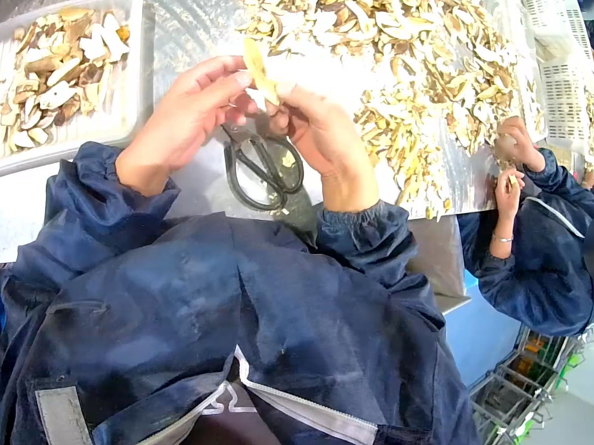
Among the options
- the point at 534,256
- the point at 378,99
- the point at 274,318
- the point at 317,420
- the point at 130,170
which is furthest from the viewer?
the point at 534,256

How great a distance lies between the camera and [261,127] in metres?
0.386

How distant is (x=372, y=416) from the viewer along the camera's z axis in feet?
0.489

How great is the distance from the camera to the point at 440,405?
0.177 meters

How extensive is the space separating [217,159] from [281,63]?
0.534ft

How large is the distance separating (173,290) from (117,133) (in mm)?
238

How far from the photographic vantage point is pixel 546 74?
0.701 meters

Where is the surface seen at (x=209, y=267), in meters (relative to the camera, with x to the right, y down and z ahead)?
(-0.059, 0.030, 0.194)

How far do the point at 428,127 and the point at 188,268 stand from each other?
483 mm

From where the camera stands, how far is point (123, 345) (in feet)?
0.491

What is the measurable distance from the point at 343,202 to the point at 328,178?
0.108ft

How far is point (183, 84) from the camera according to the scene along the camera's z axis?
0.838 ft

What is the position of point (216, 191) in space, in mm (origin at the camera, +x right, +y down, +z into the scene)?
(-105, -40, 380)

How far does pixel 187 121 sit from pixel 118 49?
162 mm

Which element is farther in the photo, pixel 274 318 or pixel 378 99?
pixel 378 99

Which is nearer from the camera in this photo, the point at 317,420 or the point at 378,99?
the point at 317,420

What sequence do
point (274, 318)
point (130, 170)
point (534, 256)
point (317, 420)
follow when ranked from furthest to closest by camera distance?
1. point (534, 256)
2. point (130, 170)
3. point (274, 318)
4. point (317, 420)

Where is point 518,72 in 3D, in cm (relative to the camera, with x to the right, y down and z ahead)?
(67.8, -46.3, 64.3)

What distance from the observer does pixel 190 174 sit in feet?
1.170

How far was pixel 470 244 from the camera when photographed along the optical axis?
80.9cm

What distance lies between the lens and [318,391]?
15.5cm

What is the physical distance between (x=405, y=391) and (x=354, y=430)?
6.6 centimetres
